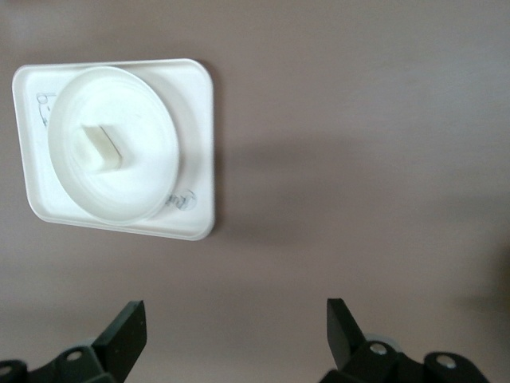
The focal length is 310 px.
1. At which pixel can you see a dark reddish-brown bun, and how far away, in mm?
Not visible
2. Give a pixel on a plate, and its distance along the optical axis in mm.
(144, 183), 402 mm
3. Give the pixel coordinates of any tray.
(200, 120)
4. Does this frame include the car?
No
